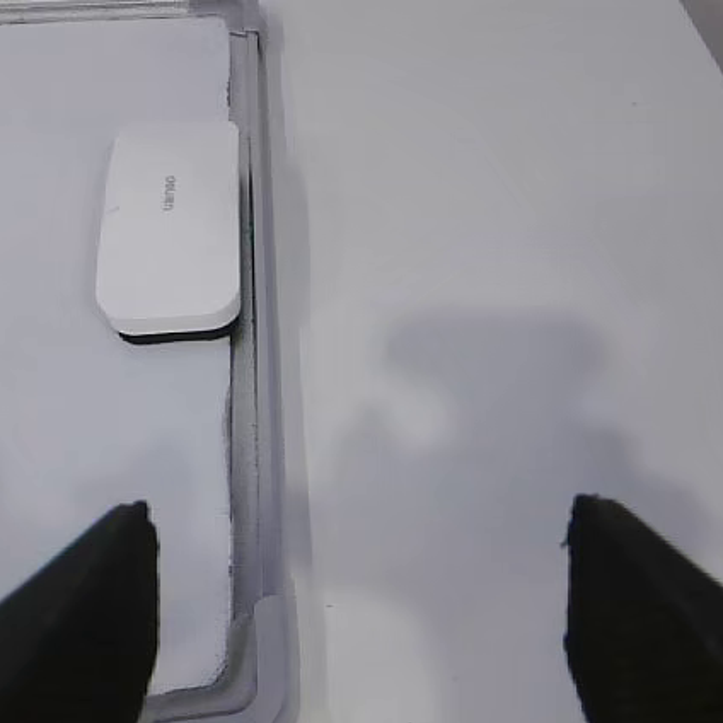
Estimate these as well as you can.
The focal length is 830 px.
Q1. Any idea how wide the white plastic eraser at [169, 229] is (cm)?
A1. 6 cm

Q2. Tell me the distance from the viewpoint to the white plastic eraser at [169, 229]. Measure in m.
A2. 0.37 m

